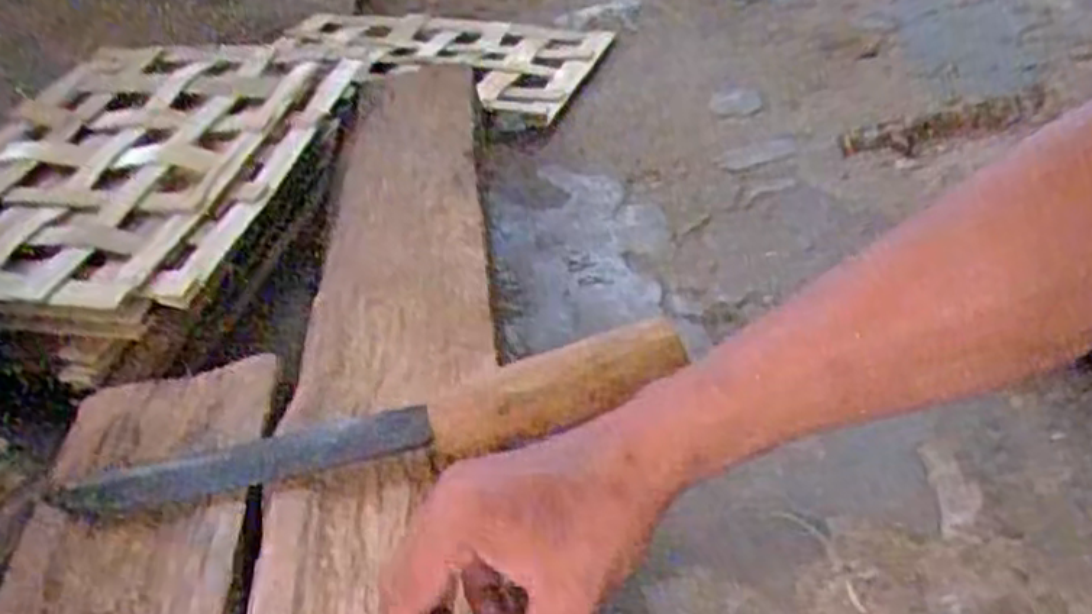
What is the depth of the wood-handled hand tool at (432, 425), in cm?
51.4
